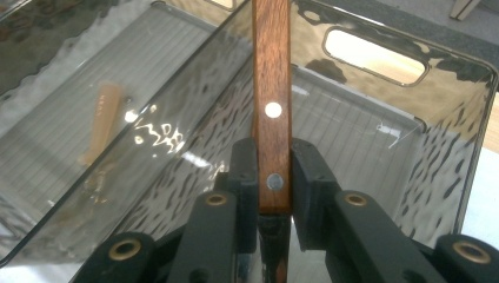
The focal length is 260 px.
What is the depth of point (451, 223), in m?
0.140
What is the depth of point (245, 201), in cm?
7.3
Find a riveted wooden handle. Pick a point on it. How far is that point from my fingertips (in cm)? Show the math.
Where the fingertips would meet: at (269, 156), depth ≈ 11.2 cm
Riveted wooden handle: at (278, 20), depth ≈ 8.8 cm
Ahead = object depth - fingertip depth = 8.8 - 11.2 = -2.4 cm
Right of the fingertips ≈ 0.1 cm
Down from the fingertips ≈ -4.8 cm
Straight-line distance = √(ahead² + right² + down²) = √((-2.4)² + 0.1² + (-4.8)²) = 5.4 cm
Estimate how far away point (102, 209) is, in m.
0.174
